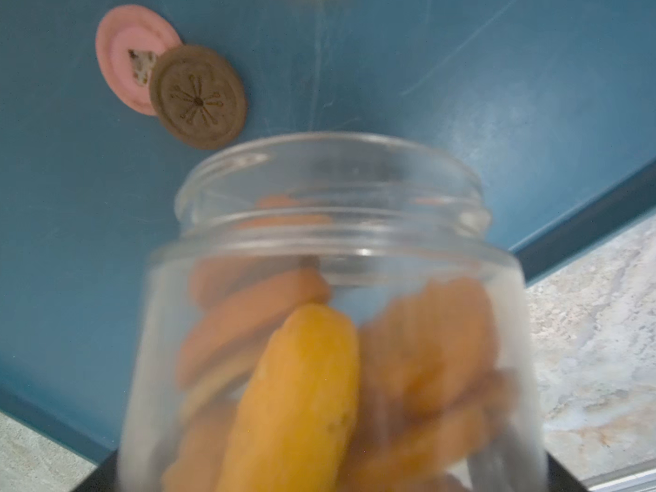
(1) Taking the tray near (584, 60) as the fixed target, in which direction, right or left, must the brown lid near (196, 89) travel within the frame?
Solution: right
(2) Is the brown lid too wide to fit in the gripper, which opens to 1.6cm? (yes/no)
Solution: yes
